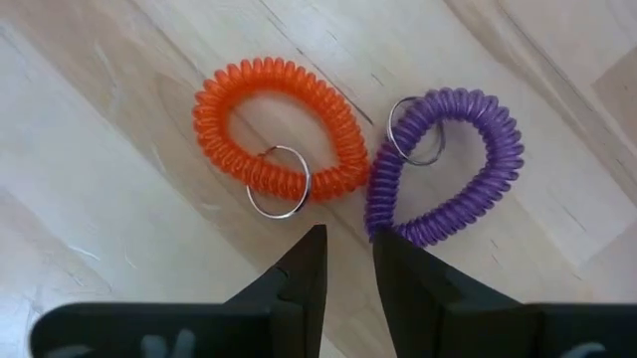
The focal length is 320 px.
* **distance between pixel (84, 260) and pixel (156, 154) (centimetres):** 4.8
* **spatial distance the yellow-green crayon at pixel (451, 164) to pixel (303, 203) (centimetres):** Not in this picture.
